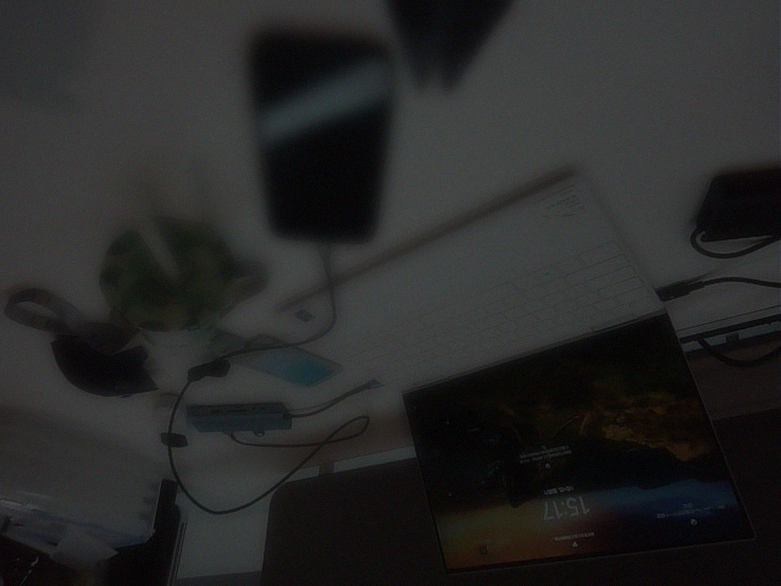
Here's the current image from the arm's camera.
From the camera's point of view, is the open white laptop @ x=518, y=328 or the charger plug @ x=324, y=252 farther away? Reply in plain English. It would be the open white laptop.
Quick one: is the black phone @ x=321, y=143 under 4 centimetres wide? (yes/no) No.
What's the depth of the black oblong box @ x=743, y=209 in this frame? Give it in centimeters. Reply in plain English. Roughly 38.0 centimetres from the viewpoint.
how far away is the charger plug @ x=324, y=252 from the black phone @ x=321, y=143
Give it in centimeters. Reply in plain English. 11.3 centimetres
